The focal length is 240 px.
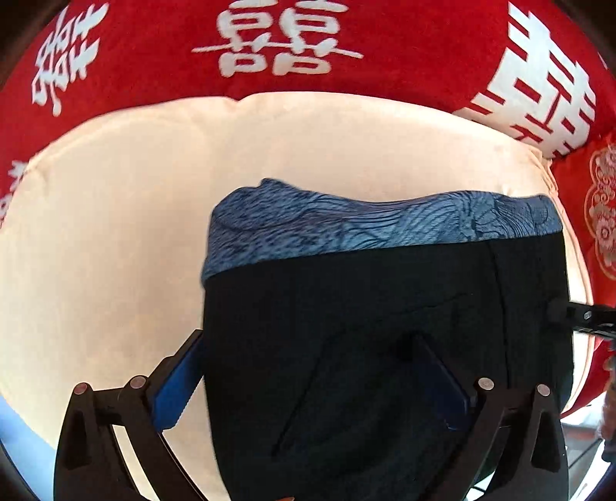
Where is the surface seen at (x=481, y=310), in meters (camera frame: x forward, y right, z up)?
(0.101, 0.093, -0.026)

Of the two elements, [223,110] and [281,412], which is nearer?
[281,412]

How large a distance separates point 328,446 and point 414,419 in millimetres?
42

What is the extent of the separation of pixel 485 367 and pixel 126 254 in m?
0.277

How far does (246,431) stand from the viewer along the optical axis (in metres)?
0.080

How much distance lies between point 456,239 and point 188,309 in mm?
185

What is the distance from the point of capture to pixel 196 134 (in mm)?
221

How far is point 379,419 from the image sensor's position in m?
0.088

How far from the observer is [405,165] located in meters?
0.216

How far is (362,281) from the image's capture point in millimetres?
102

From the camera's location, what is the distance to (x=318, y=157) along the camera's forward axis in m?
0.214

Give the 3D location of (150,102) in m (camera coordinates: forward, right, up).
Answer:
(0.218, -0.220, 0.222)

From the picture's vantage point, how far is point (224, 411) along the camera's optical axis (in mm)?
80

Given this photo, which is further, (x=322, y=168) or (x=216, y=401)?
(x=322, y=168)

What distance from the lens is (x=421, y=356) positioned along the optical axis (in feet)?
0.289

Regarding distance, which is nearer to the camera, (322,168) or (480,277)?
(480,277)

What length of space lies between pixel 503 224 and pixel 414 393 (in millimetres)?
116

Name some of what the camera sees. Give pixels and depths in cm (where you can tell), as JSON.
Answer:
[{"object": "red blanket", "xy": [154, 58]}, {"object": "cream cushion", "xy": [116, 251], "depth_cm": 16.6}, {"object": "blue patterned band", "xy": [347, 227]}]
